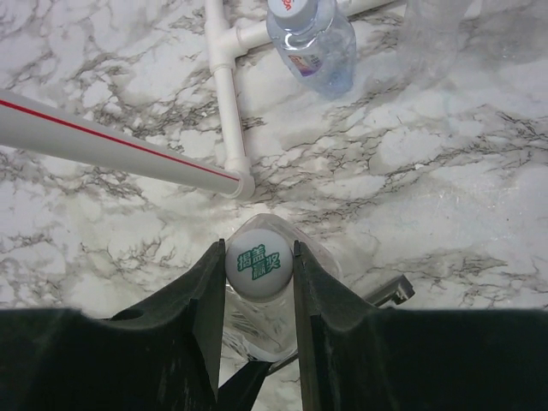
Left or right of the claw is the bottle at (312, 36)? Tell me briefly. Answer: Relative to my fingers, the bottle at (312, 36) is on my right.
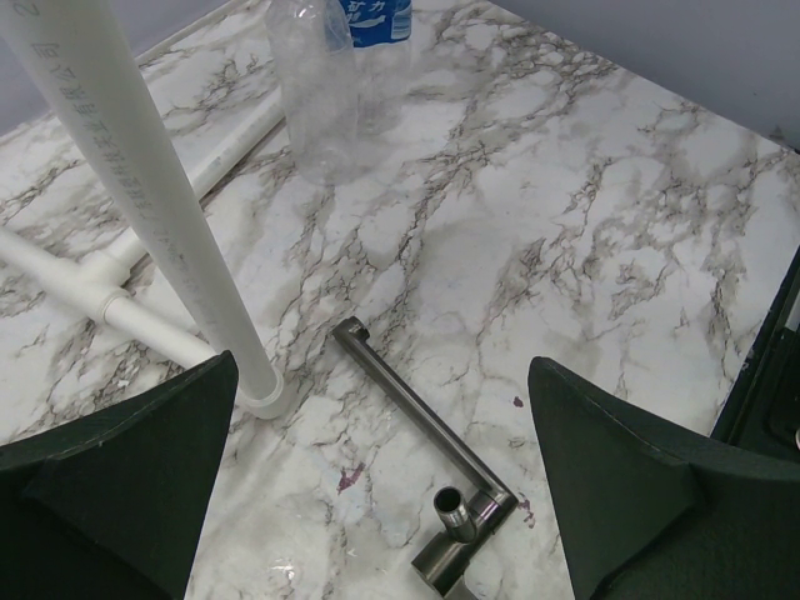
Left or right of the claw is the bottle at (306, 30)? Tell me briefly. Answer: Relative to my fingers, the bottle at (306, 30) is on my left.
